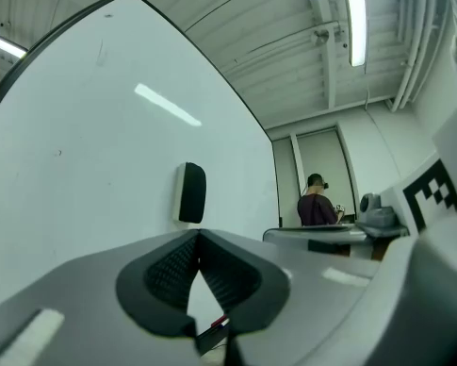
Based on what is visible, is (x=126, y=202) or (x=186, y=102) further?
(x=186, y=102)

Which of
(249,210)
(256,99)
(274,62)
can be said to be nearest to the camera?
(249,210)

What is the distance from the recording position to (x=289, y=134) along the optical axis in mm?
2310

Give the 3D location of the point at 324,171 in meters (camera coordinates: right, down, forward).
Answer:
(1.505, -0.146, 2.090)

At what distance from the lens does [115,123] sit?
0.15 meters

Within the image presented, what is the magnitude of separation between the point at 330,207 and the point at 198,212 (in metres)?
1.67

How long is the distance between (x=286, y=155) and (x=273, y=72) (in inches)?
51.56

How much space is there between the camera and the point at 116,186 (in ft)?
0.51

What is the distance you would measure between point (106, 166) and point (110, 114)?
8.0 cm

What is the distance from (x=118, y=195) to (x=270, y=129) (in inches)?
103.47

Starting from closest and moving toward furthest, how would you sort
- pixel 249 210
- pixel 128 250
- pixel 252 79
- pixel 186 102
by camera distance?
1. pixel 128 250
2. pixel 186 102
3. pixel 249 210
4. pixel 252 79

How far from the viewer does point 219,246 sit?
0.09 m

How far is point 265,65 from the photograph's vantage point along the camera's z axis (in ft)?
4.40

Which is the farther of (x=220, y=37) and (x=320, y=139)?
(x=320, y=139)

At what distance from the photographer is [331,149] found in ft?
6.83

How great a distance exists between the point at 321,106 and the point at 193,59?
7.984 feet

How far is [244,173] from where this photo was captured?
0.52 m

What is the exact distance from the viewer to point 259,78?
1523mm

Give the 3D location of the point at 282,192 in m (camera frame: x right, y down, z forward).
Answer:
(0.849, 0.165, 2.264)

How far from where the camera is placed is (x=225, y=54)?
1.20 metres

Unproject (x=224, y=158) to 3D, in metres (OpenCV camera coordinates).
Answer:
(-0.010, -0.070, 0.410)

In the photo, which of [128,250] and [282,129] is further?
[282,129]

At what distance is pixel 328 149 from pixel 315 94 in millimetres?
889
